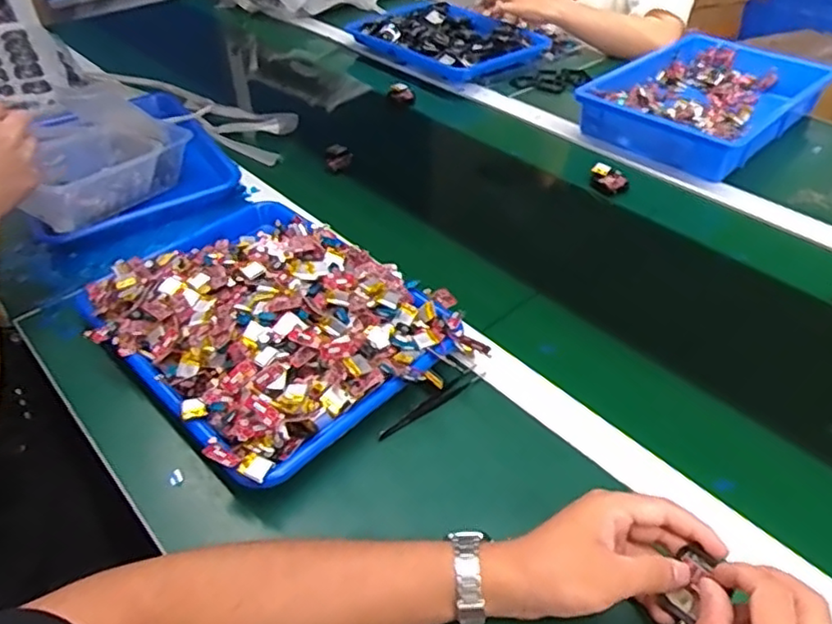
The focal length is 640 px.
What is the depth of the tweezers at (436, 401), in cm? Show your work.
Opposite edges: (378, 438), (477, 373)
Physical span across the view ≈ 10.7 cm
Apparent span = sqrt((477 - 378)^2 + (438 - 373)^2) = 118 px
Depth = focal length * physical span / apparent span = 640 * 10.7 / 118 = 58.0 cm
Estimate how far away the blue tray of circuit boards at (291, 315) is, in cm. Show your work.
Opposite edges: (116, 262), (311, 460)
Physical span across the view ≈ 26.7 cm
Apparent span = sqrt((311 - 116)^2 + (460 - 262)^2) = 278 px
Depth = focal length * physical span / apparent span = 640 * 26.7 / 278 = 61.5 cm
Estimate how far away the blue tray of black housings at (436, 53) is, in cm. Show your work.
Opposite edges: (346, 27), (550, 45)
Physical span across the view ≈ 38.5 cm
Apparent span = sqrt((550 - 346)^2 + (45 - 27)^2) = 205 px
Depth = focal length * physical span / apparent span = 640 * 38.5 / 205 = 120.2 cm
